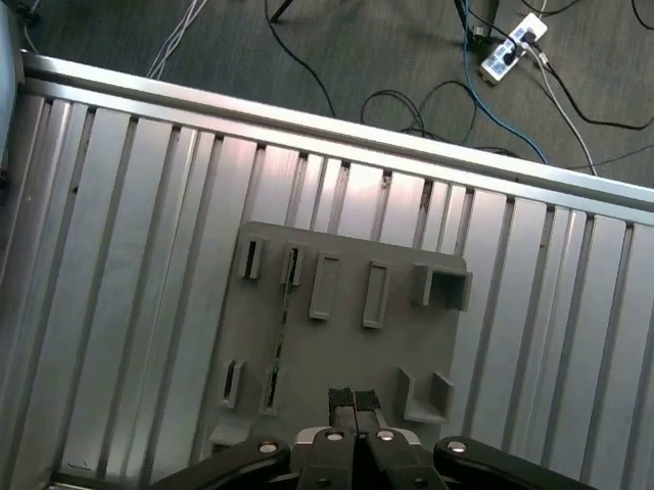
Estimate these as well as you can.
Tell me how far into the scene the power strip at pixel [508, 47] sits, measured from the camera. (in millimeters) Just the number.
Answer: 1198
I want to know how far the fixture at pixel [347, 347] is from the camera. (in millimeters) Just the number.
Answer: 361
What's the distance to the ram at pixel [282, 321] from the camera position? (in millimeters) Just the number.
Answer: 355
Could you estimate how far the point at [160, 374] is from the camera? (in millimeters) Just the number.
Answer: 361
